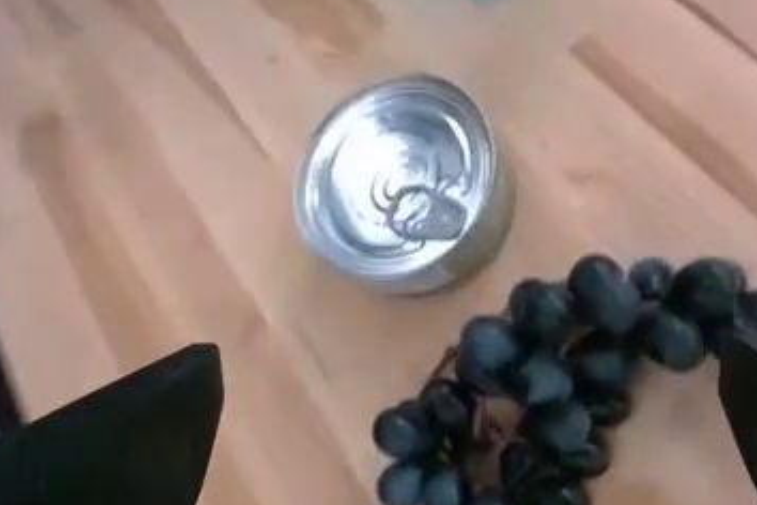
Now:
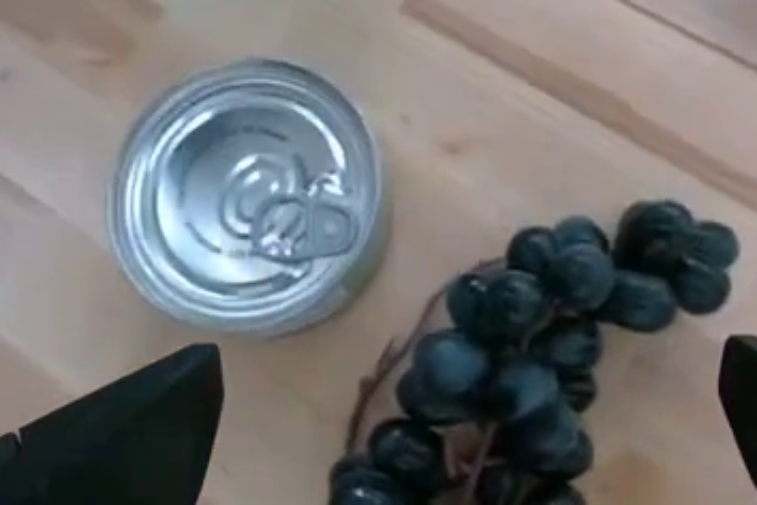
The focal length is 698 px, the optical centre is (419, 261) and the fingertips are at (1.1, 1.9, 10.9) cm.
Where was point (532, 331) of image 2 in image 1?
[569, 340]
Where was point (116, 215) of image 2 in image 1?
[302, 172]
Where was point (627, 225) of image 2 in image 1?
[681, 273]
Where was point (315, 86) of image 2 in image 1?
[465, 104]
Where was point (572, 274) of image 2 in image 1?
[599, 297]
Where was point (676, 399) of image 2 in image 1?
[706, 445]
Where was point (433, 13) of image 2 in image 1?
[596, 59]
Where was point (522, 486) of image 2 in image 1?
[541, 471]
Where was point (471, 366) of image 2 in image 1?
[504, 351]
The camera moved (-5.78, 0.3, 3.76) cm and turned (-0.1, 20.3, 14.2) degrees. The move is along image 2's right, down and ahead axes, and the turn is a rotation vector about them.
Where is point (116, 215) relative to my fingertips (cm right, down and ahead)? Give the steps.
In image 1: (302, 172)
Lens distortion: small
Corrected for the turn = (302, 172) rotated by (0.1, -20.3, -14.2) degrees = (-1, 228)
Parallax in x = -1 - 116 = -117 px
Pixels from centre = -1 - 419 = -420 px
Depth = (focal length * move right - pixels from centre * move ahead) / parallax = (698 * (-5.78) - (-420) * 3.76) / (-117) = (-4034.44 - (-1579.2)) / (-117) = -2455.24 / (-117) = 21.0 cm
Right of the camera = (x - centre x) * depth / focal length = (116 - 419) * 21.0 / 698 = -9.1 cm
Down from the camera = (y - centre y) * depth / focal length = (215 - 261) * 21.0 / 698 = -1.4 cm
From the fingertips = (right, down, depth) - fingertips = (-9.1, -1.4, 21.0) - (1.1, 1.9, 10.9) = (-10.2, -3.3, 10.1) cm
Between the fingers? no
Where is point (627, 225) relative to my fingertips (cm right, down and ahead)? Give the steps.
In image 1: (681, 273)
Lens distortion: small
Corrected for the turn = (681, 273) rotated by (0.1, -20.3, -14.2) degrees = (420, 240)
Parallax in x = 420 - 627 = -207 px
Pixels from centre = 420 - 419 = 1 px
Depth = (focal length * move right - pixels from centre * move ahead) / parallax = (698 * (-5.78) - 1 * 3.76) / (-207) = (-4034.44 - 3.76) / (-207) = -4038.2 / (-207) = 19.5 cm
Right of the camera = (x - centre x) * depth / focal length = (627 - 419) * 19.5 / 698 = 5.8 cm
Down from the camera = (y - centre y) * depth / focal length = (225 - 261) * 19.5 / 698 = -1.0 cm
From the fingertips = (right, down, depth) - fingertips = (5.8, -1.0, 19.5) - (1.1, 1.9, 10.9) = (4.7, -2.9, 8.6) cm
Between the fingers? no
